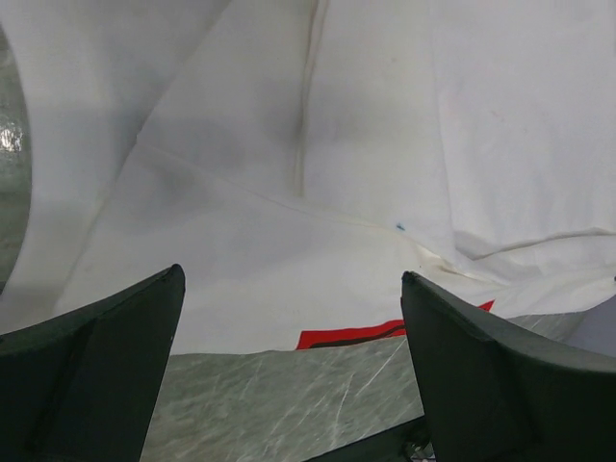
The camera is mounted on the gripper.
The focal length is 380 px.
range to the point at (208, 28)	15.5 cm
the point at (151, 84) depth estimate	15.7 cm
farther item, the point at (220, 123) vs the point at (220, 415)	the point at (220, 415)
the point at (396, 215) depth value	27.0 cm
